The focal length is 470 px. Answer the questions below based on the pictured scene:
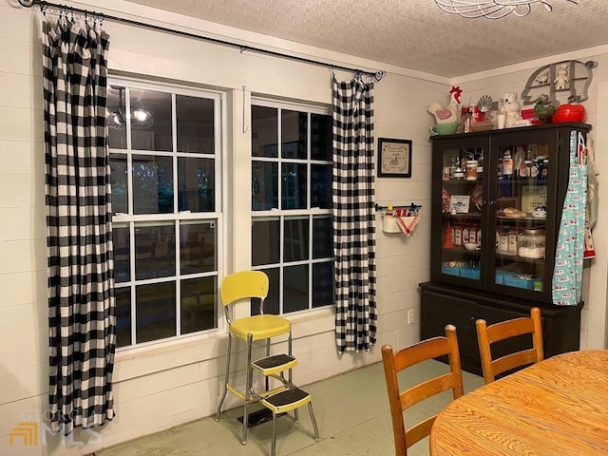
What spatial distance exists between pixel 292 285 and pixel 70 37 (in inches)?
81.1

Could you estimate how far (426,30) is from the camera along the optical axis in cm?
293

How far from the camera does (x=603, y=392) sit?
5.32ft

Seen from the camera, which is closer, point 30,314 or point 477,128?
point 30,314

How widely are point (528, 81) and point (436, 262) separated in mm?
1605

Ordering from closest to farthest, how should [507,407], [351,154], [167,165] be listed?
[507,407]
[167,165]
[351,154]

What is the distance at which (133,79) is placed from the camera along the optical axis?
2627 millimetres

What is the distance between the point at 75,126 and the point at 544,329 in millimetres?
3143

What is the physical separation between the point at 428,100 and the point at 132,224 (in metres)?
2.67

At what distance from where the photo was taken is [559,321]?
3154mm

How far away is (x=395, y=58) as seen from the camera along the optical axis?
3529 millimetres

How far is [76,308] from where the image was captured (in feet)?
7.68

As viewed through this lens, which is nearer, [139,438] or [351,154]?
[139,438]

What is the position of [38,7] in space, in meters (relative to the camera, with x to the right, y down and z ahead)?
(-1.28, -1.06, 2.24)

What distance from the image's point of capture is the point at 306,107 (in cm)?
336

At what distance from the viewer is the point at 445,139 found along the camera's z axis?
386cm

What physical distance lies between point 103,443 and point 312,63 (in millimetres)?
2677

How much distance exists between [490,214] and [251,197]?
186 cm

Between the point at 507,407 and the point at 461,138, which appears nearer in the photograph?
the point at 507,407

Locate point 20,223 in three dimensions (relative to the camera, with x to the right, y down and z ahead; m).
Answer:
(-1.38, -0.02, 2.27)

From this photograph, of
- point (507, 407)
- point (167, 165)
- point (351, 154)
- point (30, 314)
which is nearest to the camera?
point (507, 407)

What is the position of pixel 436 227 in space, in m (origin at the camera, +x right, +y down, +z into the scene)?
(1.13, 0.00, 3.98)

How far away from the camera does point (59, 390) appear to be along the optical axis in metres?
2.32
